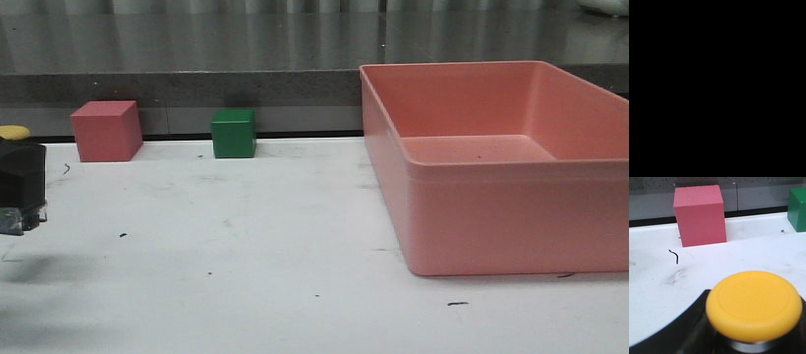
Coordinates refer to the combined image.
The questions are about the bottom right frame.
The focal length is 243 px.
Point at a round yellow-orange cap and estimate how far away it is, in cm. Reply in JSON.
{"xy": [754, 304], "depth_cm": 9.3}
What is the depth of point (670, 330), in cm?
8.0
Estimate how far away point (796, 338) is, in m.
0.093
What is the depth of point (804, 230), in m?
0.355
